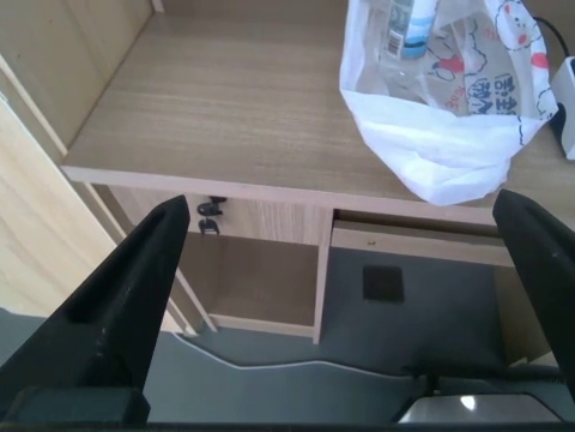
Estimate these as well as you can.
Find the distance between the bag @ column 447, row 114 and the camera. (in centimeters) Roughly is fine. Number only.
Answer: 38
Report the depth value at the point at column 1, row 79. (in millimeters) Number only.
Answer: 384
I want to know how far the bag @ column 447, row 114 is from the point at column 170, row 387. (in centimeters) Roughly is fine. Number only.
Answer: 93
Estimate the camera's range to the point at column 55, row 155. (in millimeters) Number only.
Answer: 465
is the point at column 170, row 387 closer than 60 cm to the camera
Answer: No
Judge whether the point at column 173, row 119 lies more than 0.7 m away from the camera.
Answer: No
